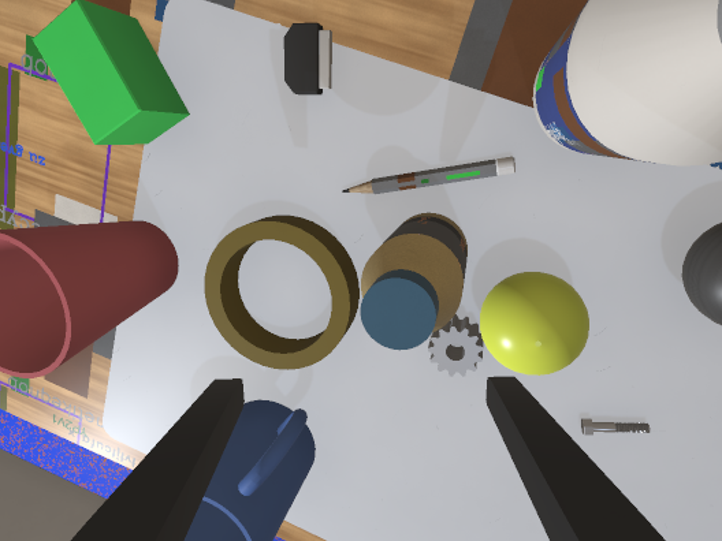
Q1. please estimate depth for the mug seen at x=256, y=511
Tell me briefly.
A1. The camera is 267 millimetres from the mug seen at x=256, y=511.

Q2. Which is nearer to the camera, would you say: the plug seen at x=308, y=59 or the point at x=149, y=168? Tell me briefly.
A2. The plug seen at x=308, y=59 is the nearer one.

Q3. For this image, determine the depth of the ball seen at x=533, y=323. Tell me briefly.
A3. Close to 231 millimetres.

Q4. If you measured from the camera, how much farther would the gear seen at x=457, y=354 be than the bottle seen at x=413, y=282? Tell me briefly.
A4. Something like 113 millimetres.

